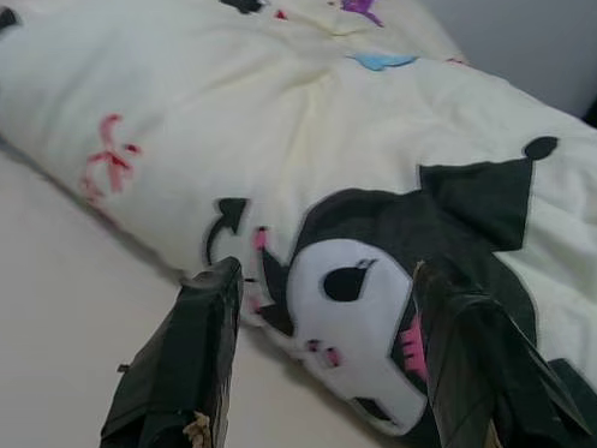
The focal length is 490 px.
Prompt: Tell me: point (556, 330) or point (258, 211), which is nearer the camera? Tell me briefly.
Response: Going with point (556, 330).

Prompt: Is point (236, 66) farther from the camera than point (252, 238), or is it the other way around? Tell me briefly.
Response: Looks like point (236, 66).

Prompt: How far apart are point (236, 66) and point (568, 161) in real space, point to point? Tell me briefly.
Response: I'd say 0.203 metres.

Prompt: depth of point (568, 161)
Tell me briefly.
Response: 0.256 metres, roughly.

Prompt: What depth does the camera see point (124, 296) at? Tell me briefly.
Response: Somewhere near 0.282 metres.

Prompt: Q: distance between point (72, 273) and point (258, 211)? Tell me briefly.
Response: Approximately 0.124 metres.

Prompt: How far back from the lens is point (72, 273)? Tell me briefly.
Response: Roughly 0.284 metres from the viewpoint.

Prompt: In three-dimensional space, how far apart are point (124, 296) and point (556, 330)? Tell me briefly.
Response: Around 0.225 metres, point to point.

